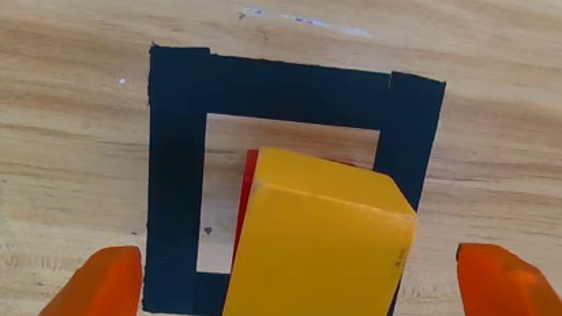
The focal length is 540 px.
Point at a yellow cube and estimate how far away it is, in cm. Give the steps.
Location: (329, 228)
Edge pixels: (240, 239), (400, 275)
Span in the image = √((400 - 240)² + (275 - 239)²) = 164 px
Real span ≈ 3.8 cm
Depth = focal length × real span / span in the image = 540 × 3.8 / 164 = 12.5 cm
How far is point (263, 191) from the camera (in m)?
0.118
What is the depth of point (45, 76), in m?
0.184
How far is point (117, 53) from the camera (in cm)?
18.1
